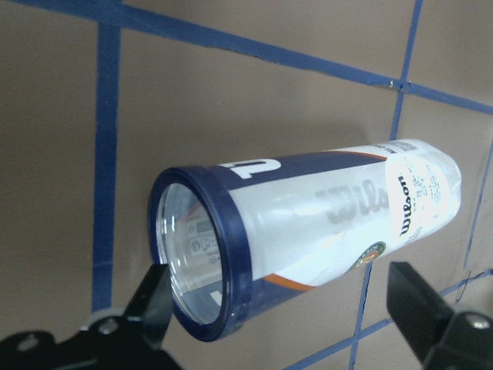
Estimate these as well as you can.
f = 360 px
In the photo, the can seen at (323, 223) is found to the right of the gripper.
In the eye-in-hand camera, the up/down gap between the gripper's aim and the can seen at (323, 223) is 19 mm up.
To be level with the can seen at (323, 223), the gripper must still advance 11 mm.
